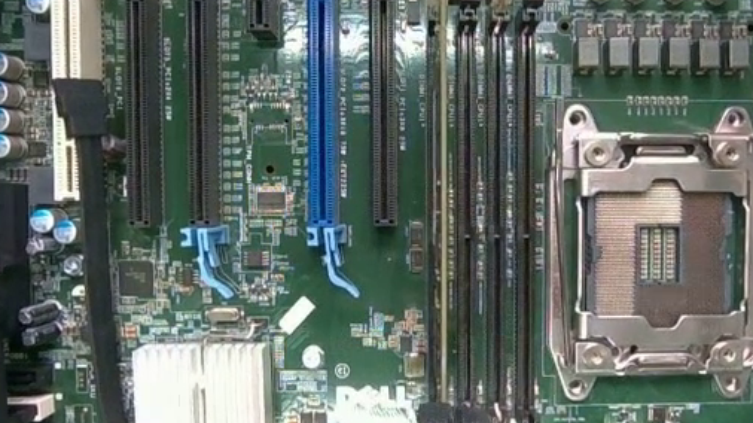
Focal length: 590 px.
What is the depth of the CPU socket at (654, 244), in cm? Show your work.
Actual span ≈ 8.3 cm
Endpoints: (654, 134), (656, 373)
Span in the image = √((656 − 654)² + (373 − 134)²) = 239 px
Distance = focal length × actual span / span in the image = 590 × 8.3 / 239 = 20.5 cm
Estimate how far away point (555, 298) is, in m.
0.21
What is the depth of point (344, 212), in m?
0.20
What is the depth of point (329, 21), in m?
0.20
